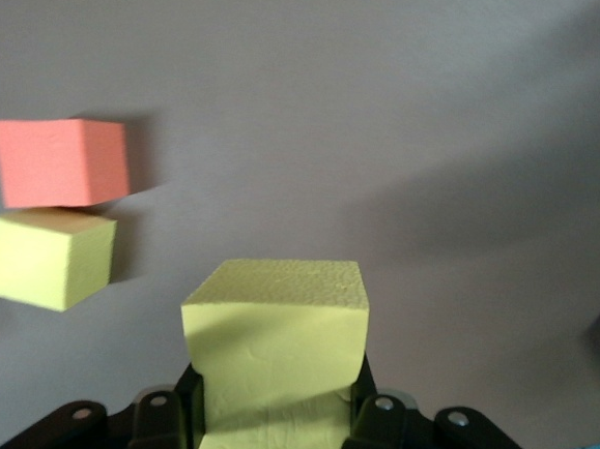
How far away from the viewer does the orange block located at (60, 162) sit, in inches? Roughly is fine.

It's about 11 inches away.

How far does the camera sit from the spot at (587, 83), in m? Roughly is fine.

About 0.29 metres.

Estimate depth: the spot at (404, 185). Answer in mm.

About 319 millimetres.

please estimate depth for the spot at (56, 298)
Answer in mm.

The depth is 296 millimetres.

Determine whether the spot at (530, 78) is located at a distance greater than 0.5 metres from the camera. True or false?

False

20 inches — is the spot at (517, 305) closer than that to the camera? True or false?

True

